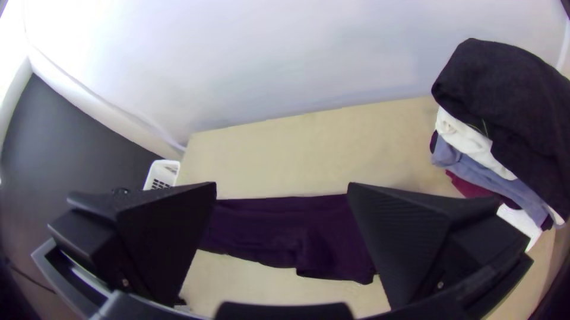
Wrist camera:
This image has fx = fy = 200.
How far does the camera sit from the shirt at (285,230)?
around 14.9 in
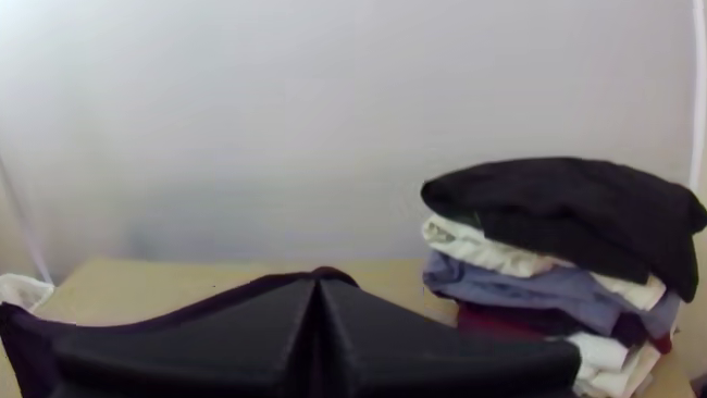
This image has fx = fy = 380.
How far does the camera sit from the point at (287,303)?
around 2.9 in
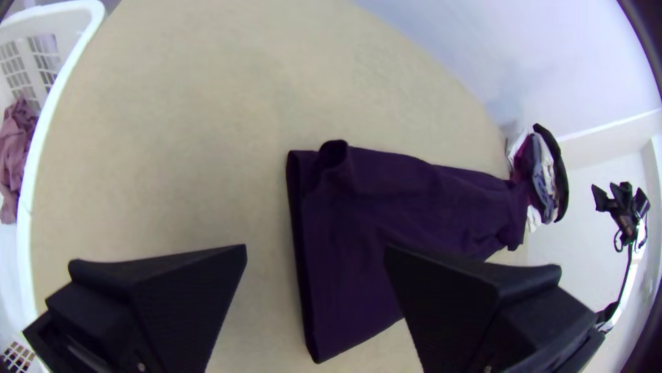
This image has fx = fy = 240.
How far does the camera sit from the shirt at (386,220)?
around 8.3 in
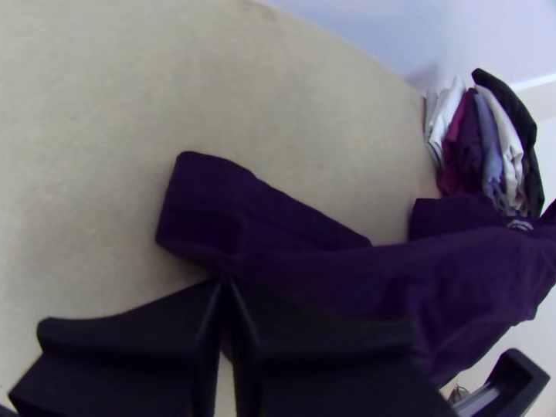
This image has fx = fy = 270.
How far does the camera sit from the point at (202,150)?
around 5.3 in
